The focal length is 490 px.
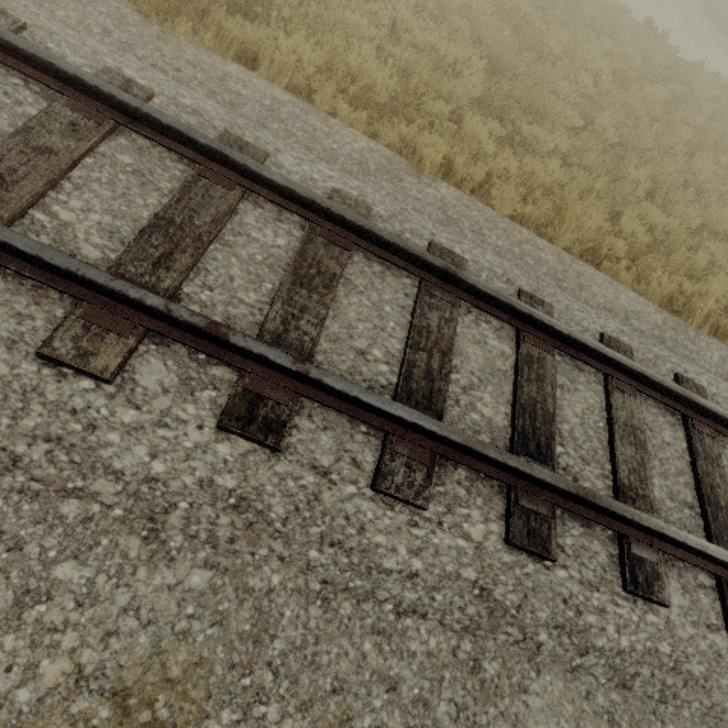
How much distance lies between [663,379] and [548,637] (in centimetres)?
271

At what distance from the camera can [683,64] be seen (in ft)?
50.3

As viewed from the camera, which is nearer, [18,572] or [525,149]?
[18,572]

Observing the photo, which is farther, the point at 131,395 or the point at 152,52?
the point at 152,52

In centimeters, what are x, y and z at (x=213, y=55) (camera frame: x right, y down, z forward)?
(-153, -314, 505)

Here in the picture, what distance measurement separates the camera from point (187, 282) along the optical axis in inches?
128

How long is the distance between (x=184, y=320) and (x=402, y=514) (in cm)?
174

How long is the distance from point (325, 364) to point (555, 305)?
107 inches

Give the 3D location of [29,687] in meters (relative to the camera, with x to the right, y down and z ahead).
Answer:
(-1.42, 1.38, 2.07)

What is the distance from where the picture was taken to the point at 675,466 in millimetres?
4267

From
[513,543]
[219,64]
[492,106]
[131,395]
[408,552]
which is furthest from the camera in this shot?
[492,106]

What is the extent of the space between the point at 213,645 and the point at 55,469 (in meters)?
1.18

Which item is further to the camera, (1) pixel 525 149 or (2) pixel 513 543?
(1) pixel 525 149

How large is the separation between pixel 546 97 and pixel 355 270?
6.82 m

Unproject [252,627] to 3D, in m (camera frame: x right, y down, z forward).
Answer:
(-0.57, 1.36, 2.49)

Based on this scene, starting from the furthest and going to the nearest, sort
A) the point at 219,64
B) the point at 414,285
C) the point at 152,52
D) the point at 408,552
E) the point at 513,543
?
the point at 219,64 → the point at 152,52 → the point at 414,285 → the point at 513,543 → the point at 408,552

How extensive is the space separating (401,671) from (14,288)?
302 centimetres

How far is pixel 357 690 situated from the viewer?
2517mm

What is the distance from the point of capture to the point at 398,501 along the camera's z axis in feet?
9.90

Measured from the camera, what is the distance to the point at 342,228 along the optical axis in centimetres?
400

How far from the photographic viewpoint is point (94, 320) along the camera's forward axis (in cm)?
279

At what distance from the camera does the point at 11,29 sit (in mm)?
3736

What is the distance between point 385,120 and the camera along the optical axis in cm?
668
